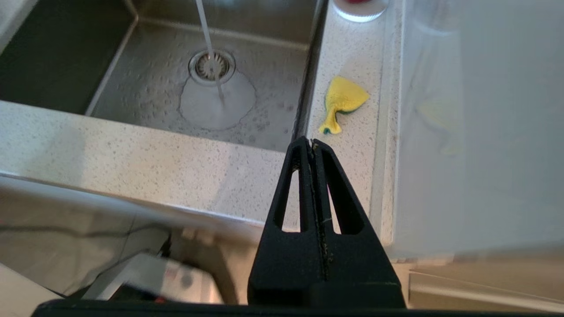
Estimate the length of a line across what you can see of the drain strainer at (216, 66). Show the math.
True size ~ 11.4 cm
Edges: (189, 68), (235, 66)
Size in the image = sqrt((235 - 189)**2 + (68 - 66)**2) = 46 px
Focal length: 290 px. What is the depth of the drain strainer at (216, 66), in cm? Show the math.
Depth = focal length * true size / size in the image = 290 * 11.4 / 46 = 71.9 cm
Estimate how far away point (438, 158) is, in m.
0.28
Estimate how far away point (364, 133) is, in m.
0.43
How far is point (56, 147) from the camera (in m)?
0.41
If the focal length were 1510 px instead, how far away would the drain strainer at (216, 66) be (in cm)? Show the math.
Depth = focal length * true size / size in the image = 1510 * 11.4 / 46 = 374.2 cm
